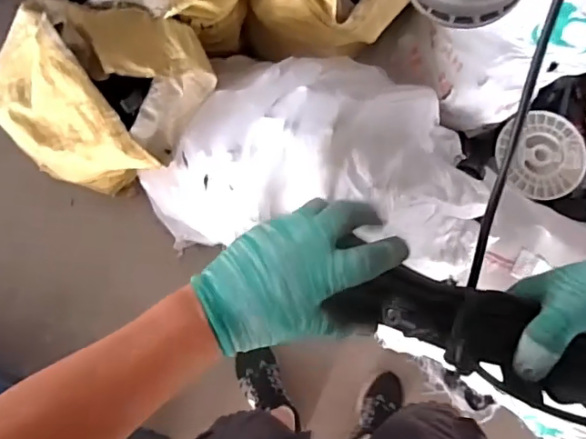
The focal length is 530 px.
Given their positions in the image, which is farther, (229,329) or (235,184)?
(235,184)

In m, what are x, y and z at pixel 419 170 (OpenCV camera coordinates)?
(0.200, -0.078, 0.865)

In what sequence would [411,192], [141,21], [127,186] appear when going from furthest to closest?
[127,186]
[141,21]
[411,192]

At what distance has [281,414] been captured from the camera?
49.64 inches

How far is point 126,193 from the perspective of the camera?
55.17 inches

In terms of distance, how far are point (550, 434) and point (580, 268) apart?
1046 millimetres

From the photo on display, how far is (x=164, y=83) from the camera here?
103.2 cm

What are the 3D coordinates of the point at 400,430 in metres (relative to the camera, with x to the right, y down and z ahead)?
(0.148, 0.294, 0.740)

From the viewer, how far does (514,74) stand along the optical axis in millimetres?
1099

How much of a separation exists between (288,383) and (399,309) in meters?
1.111

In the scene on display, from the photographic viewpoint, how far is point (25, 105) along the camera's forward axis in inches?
37.52

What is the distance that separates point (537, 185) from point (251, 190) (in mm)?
705

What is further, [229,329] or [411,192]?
[411,192]

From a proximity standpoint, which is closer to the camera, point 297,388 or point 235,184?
point 235,184

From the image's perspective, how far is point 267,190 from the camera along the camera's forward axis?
0.920 m

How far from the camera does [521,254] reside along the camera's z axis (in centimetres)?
112.0

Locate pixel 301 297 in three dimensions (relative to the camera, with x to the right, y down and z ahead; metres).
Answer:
(0.005, 0.056, 0.381)

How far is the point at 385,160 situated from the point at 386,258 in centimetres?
50.6

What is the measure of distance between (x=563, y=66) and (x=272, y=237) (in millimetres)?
978

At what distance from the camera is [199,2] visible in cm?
102.7

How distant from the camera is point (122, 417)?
0.371m

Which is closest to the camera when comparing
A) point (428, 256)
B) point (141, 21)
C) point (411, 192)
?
point (411, 192)

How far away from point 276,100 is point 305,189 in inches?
6.86
